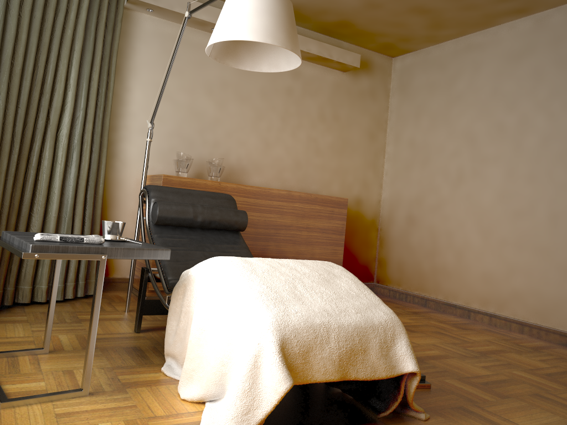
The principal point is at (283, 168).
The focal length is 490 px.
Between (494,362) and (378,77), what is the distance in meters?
3.15

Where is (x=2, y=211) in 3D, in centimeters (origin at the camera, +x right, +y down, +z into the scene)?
(-154, 24, 267)

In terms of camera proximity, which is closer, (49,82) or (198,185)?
(49,82)

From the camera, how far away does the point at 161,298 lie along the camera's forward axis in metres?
2.39

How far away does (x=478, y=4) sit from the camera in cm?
380

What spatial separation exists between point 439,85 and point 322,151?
4.16 ft

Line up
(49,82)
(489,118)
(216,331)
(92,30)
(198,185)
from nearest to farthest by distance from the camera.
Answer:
(216,331)
(49,82)
(92,30)
(198,185)
(489,118)

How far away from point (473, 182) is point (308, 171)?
1.46 metres

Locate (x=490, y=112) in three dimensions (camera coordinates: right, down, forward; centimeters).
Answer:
(174, -47, 411)

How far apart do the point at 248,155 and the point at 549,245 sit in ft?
8.04

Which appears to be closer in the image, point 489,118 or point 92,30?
point 92,30

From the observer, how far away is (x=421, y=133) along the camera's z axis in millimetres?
4745

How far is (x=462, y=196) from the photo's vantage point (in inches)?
167

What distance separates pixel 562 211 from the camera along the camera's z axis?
11.4 ft

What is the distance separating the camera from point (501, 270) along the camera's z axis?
3.83 m

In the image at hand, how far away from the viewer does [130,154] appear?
3784 mm

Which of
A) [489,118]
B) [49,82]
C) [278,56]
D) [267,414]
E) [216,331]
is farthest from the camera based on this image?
[489,118]

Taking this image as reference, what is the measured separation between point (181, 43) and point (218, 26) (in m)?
1.98

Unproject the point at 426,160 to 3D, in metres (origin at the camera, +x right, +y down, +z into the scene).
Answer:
(1.36, -0.07, 4.64)

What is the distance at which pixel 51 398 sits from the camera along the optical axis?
1.65 metres

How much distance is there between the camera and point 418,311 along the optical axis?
13.5 feet

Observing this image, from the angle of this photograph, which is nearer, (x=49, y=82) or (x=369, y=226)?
(x=49, y=82)

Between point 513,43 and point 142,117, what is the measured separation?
3.06 m
